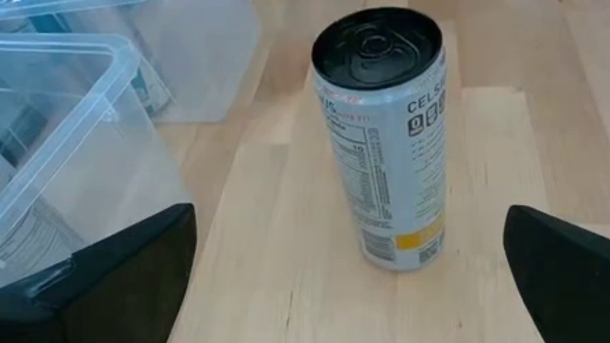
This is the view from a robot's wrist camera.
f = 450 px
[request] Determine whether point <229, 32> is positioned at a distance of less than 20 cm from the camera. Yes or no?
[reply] No
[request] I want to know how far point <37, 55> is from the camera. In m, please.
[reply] Its depth is about 0.285 m.
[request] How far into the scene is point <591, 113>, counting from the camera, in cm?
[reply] The camera is 33.1 cm from point <591, 113>.
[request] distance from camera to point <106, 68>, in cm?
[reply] It's roughly 26.7 cm from the lens.
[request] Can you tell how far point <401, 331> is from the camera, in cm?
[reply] That's 26.3 cm.
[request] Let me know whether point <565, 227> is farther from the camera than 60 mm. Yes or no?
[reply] Yes
